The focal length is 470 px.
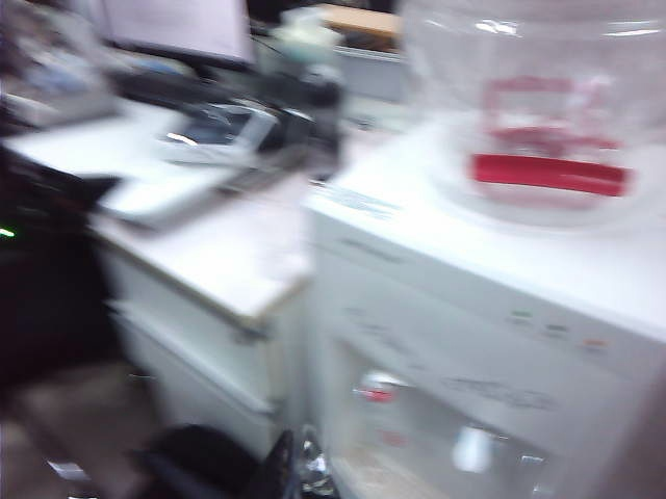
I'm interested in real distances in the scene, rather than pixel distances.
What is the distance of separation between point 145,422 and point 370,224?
1215 mm

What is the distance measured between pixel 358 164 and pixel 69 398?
1.36 m

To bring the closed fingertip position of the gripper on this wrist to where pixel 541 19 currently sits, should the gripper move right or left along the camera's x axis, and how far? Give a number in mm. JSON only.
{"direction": "right", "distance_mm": 127}

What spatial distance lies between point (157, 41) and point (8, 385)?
32.80 inches

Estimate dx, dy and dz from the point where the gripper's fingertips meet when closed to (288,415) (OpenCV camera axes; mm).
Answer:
(-73, 237, 680)

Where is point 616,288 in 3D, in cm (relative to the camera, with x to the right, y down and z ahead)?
(18.3, 2.7, 31.4)

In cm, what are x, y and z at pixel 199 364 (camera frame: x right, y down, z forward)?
(-23.4, 19.5, 79.3)

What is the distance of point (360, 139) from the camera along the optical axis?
41.79 inches

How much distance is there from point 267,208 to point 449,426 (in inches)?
18.64

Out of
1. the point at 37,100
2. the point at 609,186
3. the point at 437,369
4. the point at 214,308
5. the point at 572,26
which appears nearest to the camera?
the point at 572,26

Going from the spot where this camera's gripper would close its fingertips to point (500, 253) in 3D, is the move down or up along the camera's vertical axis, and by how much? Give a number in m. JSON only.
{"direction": "up", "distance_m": 0.033}

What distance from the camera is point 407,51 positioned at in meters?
0.36

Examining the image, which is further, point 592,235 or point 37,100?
point 37,100

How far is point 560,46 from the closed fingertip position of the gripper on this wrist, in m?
0.28

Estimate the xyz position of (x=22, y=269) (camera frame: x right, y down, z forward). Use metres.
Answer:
(-0.668, 0.046, 1.002)

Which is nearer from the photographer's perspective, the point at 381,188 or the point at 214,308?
the point at 381,188

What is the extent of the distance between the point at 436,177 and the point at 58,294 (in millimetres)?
942

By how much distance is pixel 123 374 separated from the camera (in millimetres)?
1480

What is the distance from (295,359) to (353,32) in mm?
976

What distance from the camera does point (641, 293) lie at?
1.016ft

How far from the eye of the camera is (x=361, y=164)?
0.47 m

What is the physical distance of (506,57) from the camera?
302 millimetres

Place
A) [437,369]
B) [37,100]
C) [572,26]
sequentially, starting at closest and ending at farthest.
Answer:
[572,26] < [437,369] < [37,100]

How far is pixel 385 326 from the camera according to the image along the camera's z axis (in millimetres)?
432

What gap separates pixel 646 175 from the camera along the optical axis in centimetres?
39.9

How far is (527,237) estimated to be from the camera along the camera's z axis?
14.22 inches

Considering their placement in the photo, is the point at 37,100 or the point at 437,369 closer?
the point at 437,369
